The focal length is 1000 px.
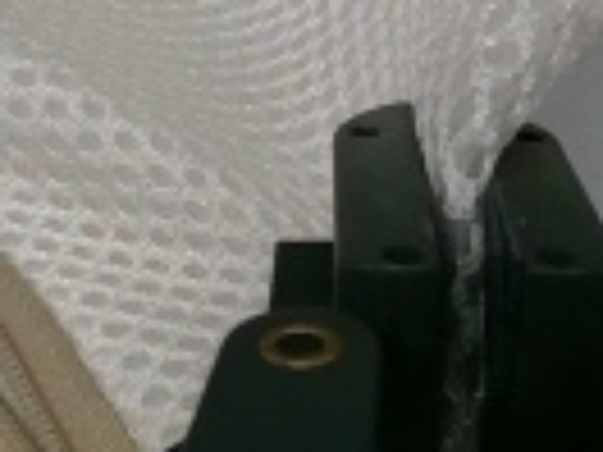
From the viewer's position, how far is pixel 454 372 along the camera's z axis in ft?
0.28

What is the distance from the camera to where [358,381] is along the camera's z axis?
0.07 metres

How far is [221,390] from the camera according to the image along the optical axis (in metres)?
0.07

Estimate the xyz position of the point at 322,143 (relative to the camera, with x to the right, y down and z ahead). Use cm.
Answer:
(0.3, -1.1, 13.2)

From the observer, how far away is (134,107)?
11.5cm

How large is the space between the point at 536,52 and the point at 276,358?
0.140 feet

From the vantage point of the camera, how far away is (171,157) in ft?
0.34

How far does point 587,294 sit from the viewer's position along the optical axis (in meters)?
0.07

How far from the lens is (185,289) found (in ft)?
0.32

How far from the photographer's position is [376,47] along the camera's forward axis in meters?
0.14

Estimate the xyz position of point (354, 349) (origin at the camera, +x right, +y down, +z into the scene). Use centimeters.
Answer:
(0.4, 0.8, 7.0)

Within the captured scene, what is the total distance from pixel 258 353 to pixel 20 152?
4.9 centimetres

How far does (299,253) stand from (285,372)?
0.02 metres

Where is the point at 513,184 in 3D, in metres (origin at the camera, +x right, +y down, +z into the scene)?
(0.019, -0.004, 0.087)

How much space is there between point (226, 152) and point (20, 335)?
0.03 meters

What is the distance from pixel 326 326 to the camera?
72 millimetres
